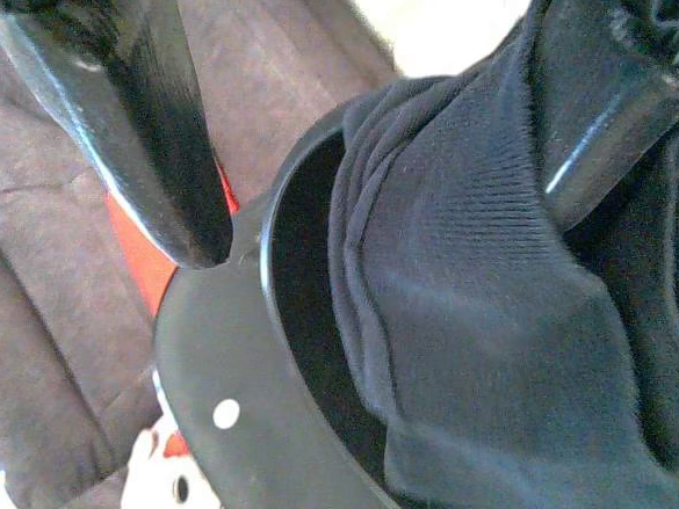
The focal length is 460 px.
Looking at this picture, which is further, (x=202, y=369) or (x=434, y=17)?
(x=434, y=17)

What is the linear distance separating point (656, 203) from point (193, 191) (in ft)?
0.27

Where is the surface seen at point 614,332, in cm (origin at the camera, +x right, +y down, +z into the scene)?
(5.0, 1.4, 8.2)

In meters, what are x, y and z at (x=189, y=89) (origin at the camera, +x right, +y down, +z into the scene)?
(-0.026, -0.028, 0.078)

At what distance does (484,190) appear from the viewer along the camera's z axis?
7.7 cm

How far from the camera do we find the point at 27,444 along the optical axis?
810 mm

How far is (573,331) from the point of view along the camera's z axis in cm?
8.5

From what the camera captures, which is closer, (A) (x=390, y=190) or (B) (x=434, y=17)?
(A) (x=390, y=190)

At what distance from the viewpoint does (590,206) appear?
0.233 feet

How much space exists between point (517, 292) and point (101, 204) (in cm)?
97.7

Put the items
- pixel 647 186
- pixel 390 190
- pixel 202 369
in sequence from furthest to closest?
pixel 202 369, pixel 390 190, pixel 647 186

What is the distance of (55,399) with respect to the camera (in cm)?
83.1

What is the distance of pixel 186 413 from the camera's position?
0.38 metres

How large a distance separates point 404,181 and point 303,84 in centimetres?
56.7

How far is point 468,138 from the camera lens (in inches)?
3.10

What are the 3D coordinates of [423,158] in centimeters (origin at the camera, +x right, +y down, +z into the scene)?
(1.7, -2.0, 9.5)

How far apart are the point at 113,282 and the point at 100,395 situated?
217 millimetres

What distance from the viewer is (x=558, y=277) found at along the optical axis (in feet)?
0.26

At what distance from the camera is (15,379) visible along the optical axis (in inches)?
32.36

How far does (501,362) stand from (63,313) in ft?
3.12

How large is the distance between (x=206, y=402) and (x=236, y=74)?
0.46 metres

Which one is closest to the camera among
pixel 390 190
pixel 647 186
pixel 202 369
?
pixel 647 186

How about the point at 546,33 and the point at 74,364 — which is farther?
the point at 74,364
